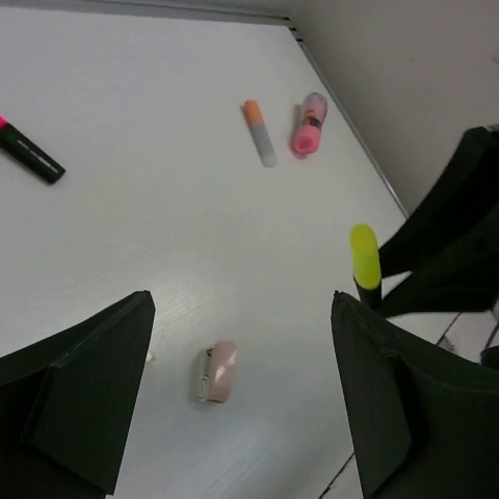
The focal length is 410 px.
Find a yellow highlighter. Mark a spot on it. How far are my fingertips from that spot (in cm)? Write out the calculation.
Where the fingertips would meet: pixel (238, 300), depth ~ 14.9 cm
Yellow highlighter: pixel (364, 248), depth ~ 23.2 cm
Forward = object depth - fingertip depth = 23.2 - 14.9 = 8.3 cm
Right of the fingertips ~ 6.8 cm
Down from the fingertips ~ -1.9 cm
Distance = sqrt(forward**2 + right**2 + down**2) = sqrt(8.3**2 + 6.8**2 + (-1.9)**2) = 10.9 cm
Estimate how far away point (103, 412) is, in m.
0.104
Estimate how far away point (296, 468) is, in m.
0.473
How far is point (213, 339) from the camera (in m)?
0.476
